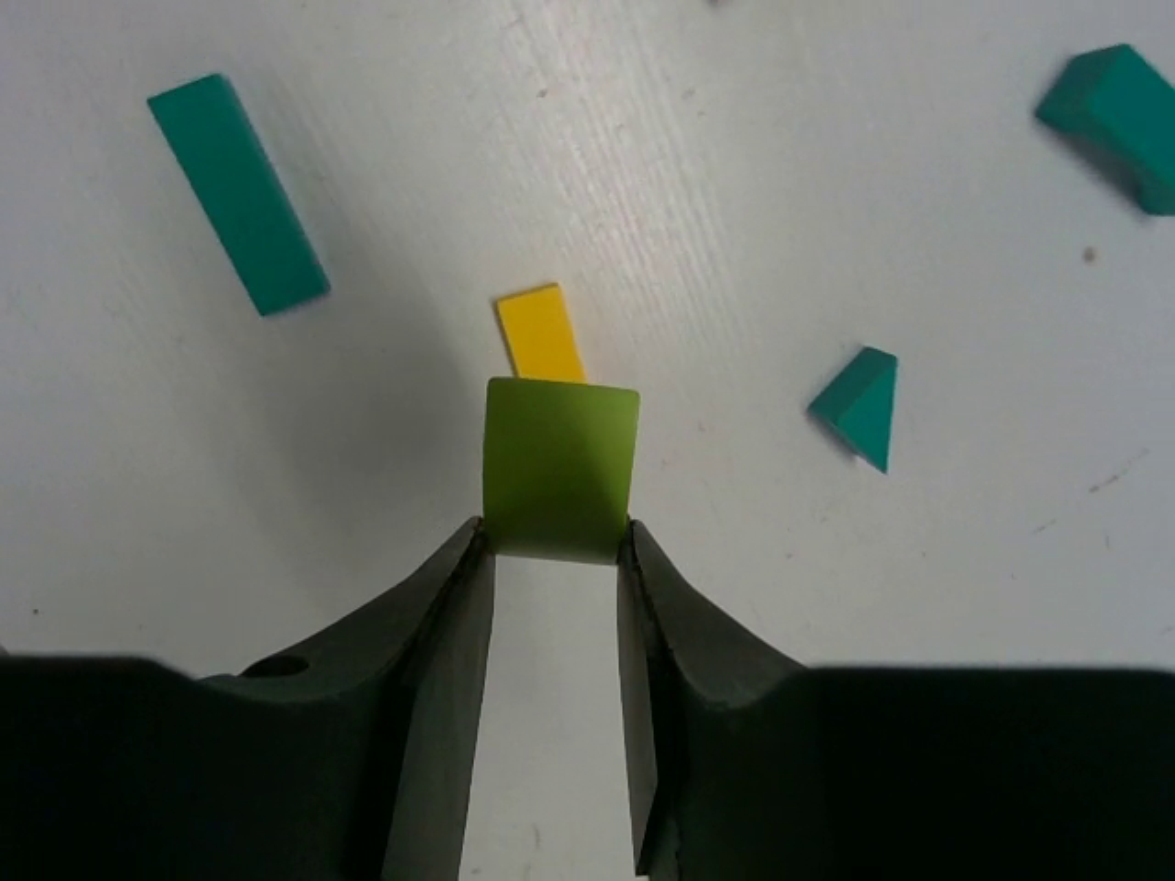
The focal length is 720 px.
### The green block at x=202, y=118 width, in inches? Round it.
~1in

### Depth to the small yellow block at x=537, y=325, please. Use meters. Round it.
~0.27m

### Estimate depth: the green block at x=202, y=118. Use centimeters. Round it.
~23cm

